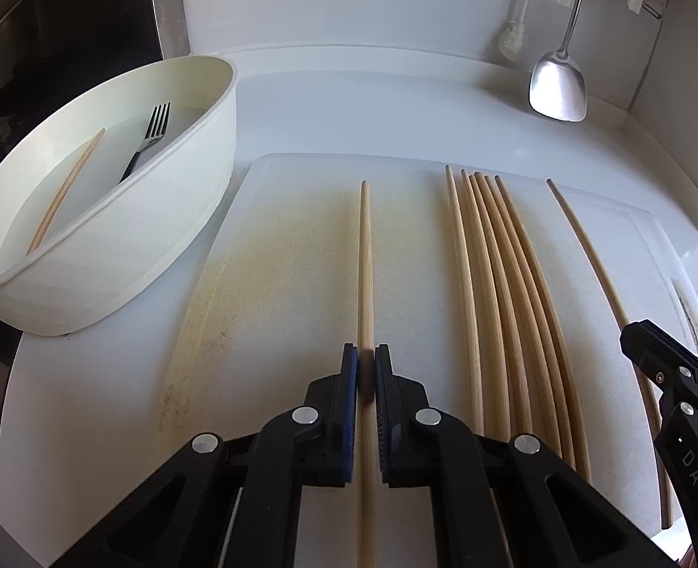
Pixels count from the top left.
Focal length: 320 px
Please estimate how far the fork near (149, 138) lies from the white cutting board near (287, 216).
175 mm
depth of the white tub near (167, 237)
155 mm
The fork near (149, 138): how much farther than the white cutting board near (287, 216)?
38 mm
